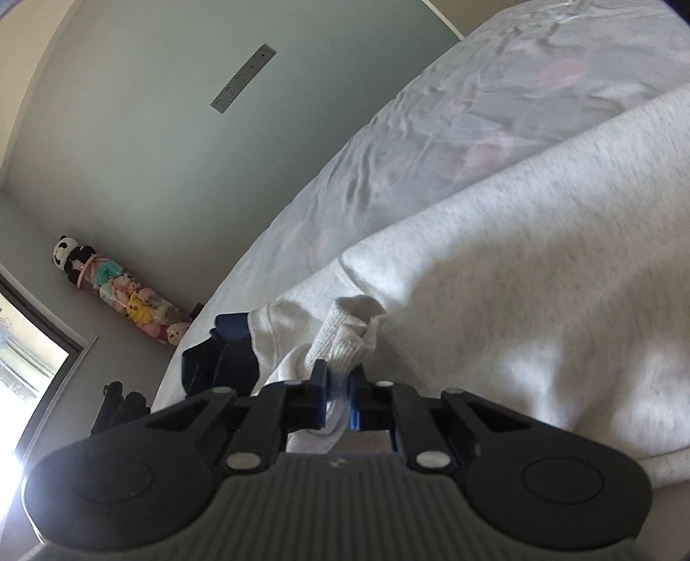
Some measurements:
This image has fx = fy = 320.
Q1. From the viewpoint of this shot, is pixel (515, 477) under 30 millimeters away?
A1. no

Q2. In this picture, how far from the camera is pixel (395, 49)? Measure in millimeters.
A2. 1236 millimeters

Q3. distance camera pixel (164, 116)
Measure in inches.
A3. 53.4 inches

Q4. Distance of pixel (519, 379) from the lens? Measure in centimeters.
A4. 12.5 centimeters

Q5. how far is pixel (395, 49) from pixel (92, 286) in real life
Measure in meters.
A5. 2.213 meters

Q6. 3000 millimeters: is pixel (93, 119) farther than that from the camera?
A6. no

